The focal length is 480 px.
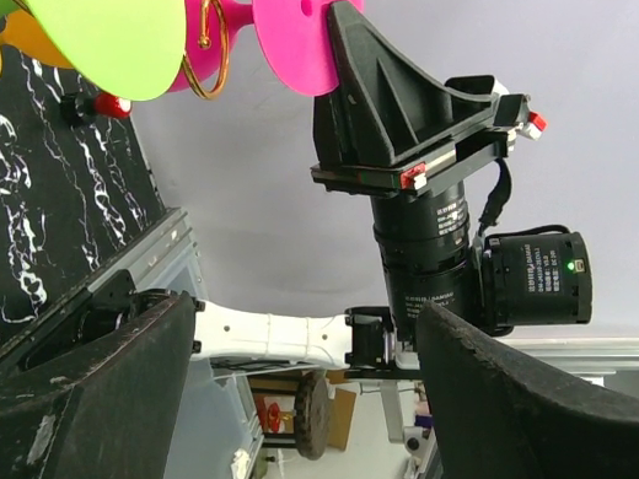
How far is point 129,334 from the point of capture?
4.10 inches

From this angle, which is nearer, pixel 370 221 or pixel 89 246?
pixel 89 246

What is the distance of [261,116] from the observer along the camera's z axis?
2.279 ft

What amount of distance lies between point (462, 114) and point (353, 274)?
0.541 meters

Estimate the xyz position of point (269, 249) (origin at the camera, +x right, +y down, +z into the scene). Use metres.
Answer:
(-0.084, 0.018, 0.811)

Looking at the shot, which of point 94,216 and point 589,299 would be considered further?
point 94,216

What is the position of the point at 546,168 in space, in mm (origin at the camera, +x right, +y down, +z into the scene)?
(306, -95, 654)

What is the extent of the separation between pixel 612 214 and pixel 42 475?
0.753 m

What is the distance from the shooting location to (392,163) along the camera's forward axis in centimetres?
23.7

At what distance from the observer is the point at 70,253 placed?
21.95 inches

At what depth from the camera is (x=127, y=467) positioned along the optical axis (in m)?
0.094

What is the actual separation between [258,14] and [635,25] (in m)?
0.548

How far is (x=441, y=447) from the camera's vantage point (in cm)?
11.8

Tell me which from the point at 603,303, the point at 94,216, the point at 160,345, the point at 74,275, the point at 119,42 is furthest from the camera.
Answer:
the point at 603,303

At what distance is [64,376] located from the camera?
0.266ft

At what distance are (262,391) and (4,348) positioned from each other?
6.030ft

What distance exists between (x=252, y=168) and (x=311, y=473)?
218.4 cm

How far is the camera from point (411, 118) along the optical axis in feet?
0.859

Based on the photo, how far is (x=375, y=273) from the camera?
79.1 cm

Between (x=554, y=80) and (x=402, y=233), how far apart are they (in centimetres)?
43.9

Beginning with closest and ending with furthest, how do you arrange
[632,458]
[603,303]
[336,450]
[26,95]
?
[632,458]
[26,95]
[603,303]
[336,450]

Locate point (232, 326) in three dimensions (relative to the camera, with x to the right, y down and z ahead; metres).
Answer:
(-0.098, 0.098, 0.544)

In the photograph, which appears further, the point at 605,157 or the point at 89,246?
the point at 605,157
